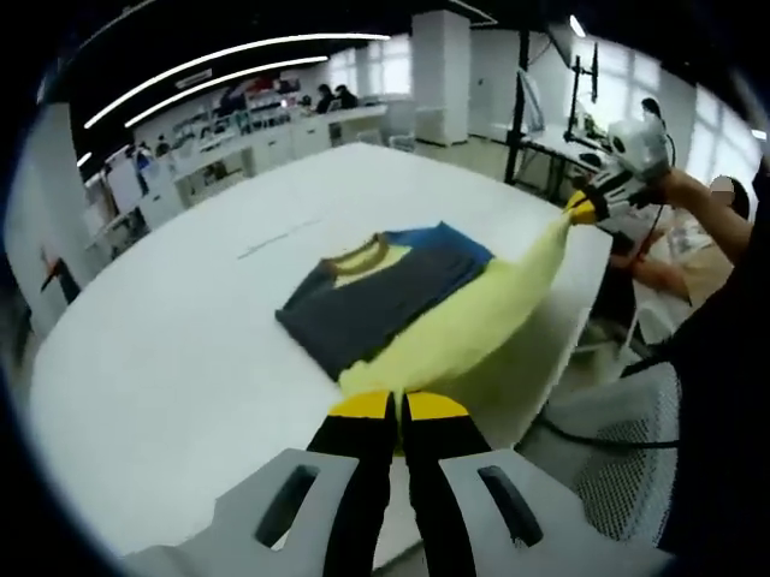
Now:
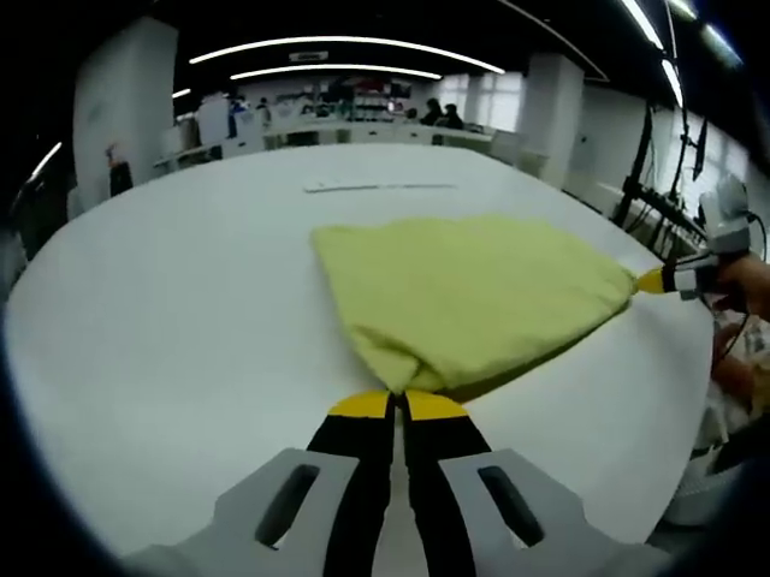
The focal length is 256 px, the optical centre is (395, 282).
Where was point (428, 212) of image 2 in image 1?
[326, 249]
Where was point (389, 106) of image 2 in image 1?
[282, 103]
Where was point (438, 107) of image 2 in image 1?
[329, 91]
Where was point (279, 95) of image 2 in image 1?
[175, 125]
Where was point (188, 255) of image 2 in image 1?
[186, 343]
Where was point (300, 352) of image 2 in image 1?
[282, 377]
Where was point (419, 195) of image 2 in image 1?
[318, 232]
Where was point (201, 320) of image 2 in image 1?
[224, 381]
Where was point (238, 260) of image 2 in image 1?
[222, 335]
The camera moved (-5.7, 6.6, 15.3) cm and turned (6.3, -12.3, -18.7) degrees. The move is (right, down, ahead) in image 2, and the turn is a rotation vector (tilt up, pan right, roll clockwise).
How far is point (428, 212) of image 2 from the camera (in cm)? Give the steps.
Same point in image 1: (326, 249)
Lens distortion: small
Corrected for the turn = (326, 249) rotated by (-6.3, 12.3, 18.7) degrees = (391, 267)
Disparity in y = 267 − 212 = 55 px
Pixels from centre = 267 − 282 = -15 px
Depth = (focal length × move down − pixels from centre × move ahead) / disparity = (256 × 6.6 − (-15) × 15.3) / 55 = (1689.6 − (-229.5)) / 55 = 1919.1 / 55 = 34.9 cm
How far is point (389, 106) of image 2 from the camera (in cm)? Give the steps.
Same point in image 1: (282, 103)
Lens distortion: too large to triangulate
Depth by eye ≈ 458.6 cm
